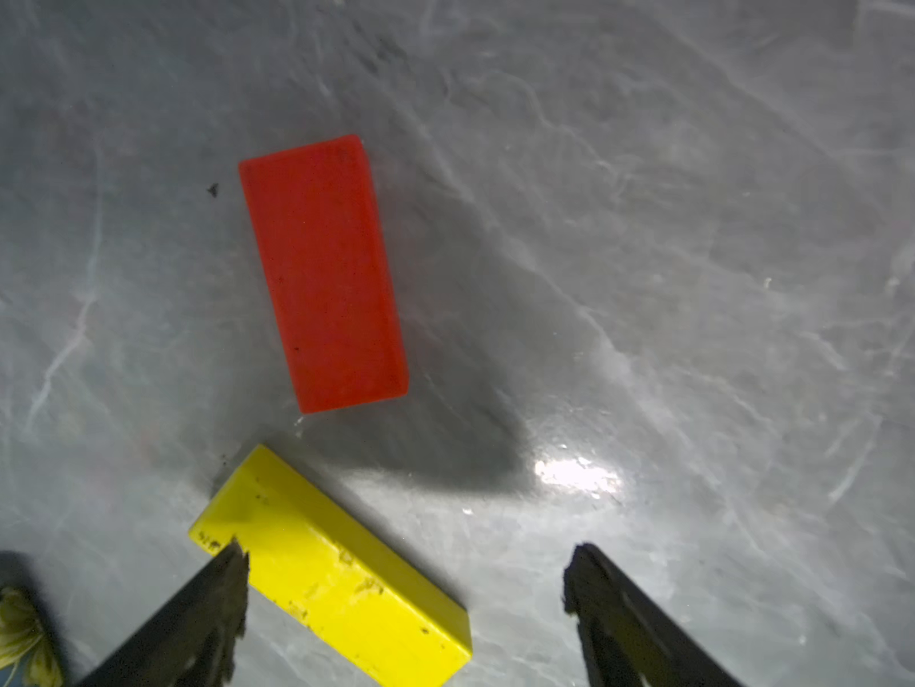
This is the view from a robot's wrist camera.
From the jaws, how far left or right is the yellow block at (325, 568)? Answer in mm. About 26 mm to the left, I think.
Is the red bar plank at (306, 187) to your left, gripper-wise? Yes.
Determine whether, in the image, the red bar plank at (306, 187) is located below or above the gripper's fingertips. The red bar plank at (306, 187) appears above the gripper's fingertips in the image.
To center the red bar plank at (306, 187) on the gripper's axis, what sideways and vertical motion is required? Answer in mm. Move the gripper 25 mm to the left and 79 mm up.
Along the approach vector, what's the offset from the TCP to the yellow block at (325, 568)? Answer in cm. The yellow block at (325, 568) is 0.9 cm ahead.
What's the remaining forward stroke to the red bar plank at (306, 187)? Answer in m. Approximately 0.032 m.
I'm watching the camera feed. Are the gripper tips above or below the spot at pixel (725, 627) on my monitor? In the image, the gripper tips are above the spot at pixel (725, 627).
